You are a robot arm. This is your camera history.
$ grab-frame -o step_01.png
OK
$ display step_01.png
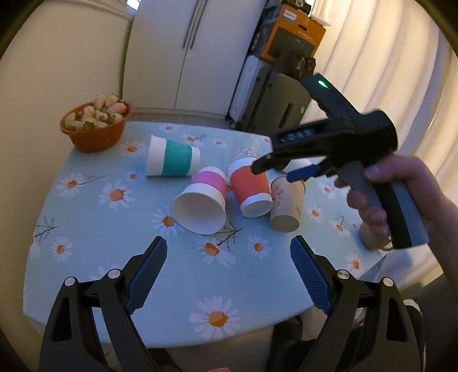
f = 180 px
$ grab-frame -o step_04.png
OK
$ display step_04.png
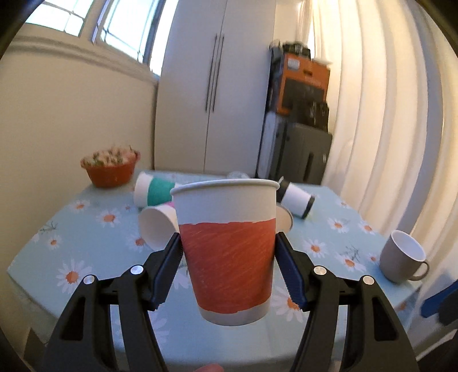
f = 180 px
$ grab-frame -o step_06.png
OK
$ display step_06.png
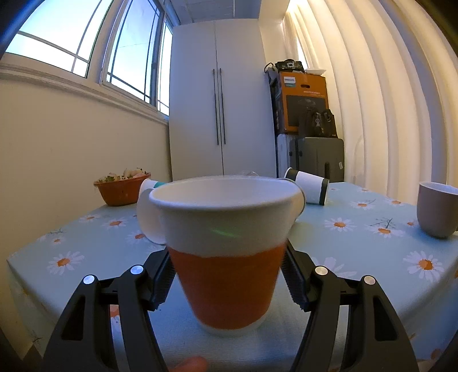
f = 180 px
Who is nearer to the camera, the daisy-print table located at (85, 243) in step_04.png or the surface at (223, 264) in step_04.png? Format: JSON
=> {"result": "surface at (223, 264) in step_04.png"}
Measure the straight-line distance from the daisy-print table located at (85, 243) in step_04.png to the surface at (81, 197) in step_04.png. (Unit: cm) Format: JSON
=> {"result_cm": 19.4}
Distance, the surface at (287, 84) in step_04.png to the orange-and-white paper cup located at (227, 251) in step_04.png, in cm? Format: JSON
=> {"result_cm": 144.1}
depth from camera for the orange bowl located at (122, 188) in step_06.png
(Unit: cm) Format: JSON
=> {"result_cm": 39.3}
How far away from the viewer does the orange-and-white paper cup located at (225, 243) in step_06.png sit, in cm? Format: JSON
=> {"result_cm": 6.1}
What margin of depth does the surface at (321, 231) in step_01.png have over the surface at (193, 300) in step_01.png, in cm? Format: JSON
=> {"result_cm": 14.6}
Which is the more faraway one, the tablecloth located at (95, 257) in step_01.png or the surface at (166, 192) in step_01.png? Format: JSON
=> {"result": "surface at (166, 192) in step_01.png"}
